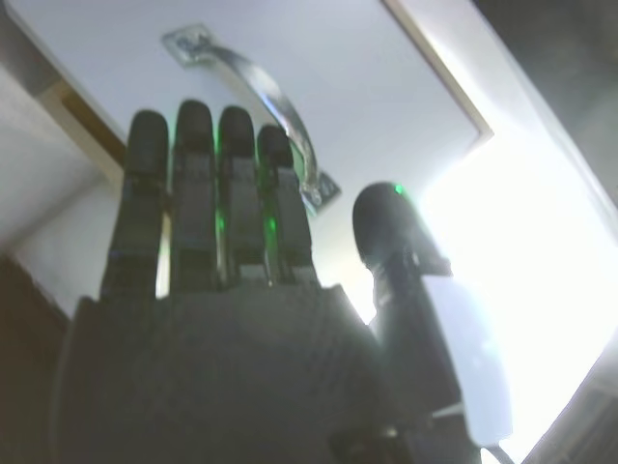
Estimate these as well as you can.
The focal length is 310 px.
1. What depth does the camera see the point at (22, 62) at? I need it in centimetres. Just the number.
20.5
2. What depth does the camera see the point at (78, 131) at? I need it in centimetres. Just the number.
23.7
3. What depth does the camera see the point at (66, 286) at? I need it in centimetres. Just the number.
37.8
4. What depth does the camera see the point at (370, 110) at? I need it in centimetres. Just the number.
28.1
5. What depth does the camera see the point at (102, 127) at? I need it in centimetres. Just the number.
24.1
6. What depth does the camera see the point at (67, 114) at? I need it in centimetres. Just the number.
23.6
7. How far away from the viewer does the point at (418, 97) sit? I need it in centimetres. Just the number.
28.8
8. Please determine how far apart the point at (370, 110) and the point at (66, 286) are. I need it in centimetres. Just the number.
41.8
